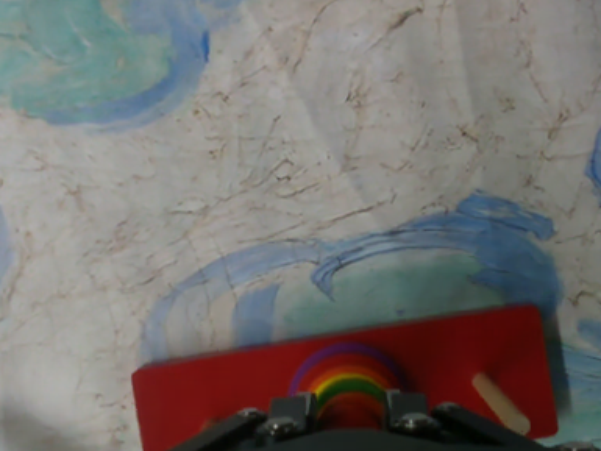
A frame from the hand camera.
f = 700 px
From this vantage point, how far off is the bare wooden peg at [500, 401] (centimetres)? 27.1
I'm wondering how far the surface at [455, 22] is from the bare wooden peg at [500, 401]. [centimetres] 16.5
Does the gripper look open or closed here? Open, at least partly
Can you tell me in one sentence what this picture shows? A gripper is over a red board that has a stack of rainbow-coloured rings and a wooden peg on it, all resting on a creased whitish surface with blue and green painted shapes.
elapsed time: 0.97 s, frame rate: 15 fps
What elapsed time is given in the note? 0.97 s
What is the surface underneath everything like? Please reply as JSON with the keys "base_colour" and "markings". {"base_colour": "whitish", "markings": "blue and green painted shapes, with brownish crease lines"}
